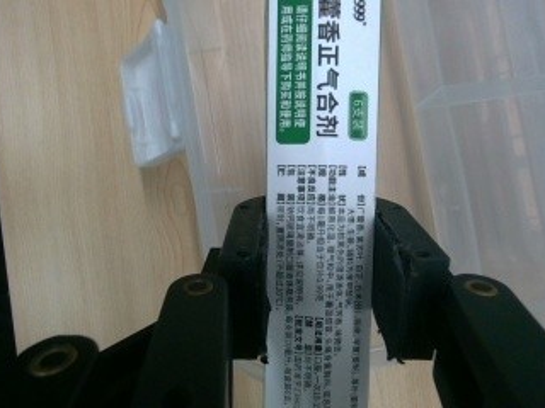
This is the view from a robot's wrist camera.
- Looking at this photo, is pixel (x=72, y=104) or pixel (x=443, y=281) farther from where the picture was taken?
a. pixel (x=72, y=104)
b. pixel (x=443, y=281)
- a. pixel (x=72, y=104)
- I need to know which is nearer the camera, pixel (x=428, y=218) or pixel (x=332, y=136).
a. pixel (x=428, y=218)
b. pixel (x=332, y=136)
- b. pixel (x=332, y=136)
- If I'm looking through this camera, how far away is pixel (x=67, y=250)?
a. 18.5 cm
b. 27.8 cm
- b. 27.8 cm
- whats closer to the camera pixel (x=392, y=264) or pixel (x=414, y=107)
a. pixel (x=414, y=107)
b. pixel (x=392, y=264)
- b. pixel (x=392, y=264)
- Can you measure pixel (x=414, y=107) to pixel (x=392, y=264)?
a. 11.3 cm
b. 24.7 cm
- b. 24.7 cm
